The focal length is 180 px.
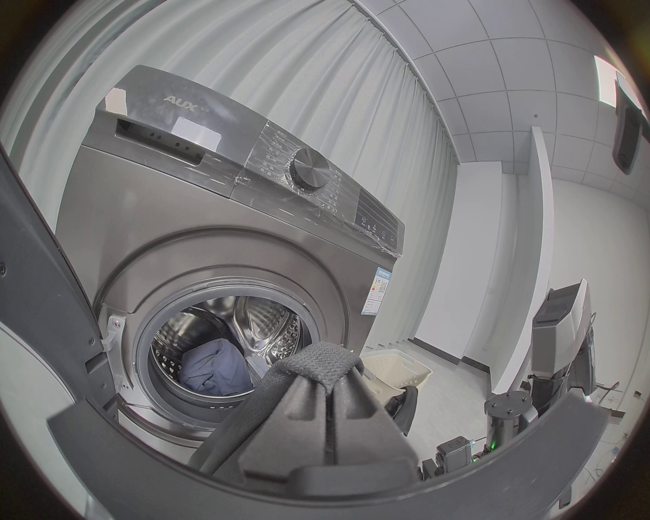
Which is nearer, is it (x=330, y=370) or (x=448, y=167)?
(x=330, y=370)

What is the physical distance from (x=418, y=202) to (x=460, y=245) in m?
1.134

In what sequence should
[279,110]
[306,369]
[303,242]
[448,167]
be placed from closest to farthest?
[306,369] → [303,242] → [279,110] → [448,167]

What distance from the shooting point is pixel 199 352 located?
38.0cm

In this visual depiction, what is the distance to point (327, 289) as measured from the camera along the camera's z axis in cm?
30.9

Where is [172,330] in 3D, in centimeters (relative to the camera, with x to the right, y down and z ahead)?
(-44.9, 21.2, 40.0)

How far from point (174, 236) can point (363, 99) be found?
1.370 meters

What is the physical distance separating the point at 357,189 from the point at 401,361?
0.938 meters

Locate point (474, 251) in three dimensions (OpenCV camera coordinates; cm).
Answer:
(195.7, -10.7, 186.3)

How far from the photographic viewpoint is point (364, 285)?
1.159 ft

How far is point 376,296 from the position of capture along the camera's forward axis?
388 millimetres

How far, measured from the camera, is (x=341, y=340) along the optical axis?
1.184 ft

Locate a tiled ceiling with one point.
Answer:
(515, 68)

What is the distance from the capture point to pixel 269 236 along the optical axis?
0.229m

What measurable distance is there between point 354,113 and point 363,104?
0.133m

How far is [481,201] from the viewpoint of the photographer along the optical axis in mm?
1868

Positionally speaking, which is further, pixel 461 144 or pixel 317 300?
pixel 461 144

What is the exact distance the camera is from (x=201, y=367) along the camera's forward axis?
1.176 feet
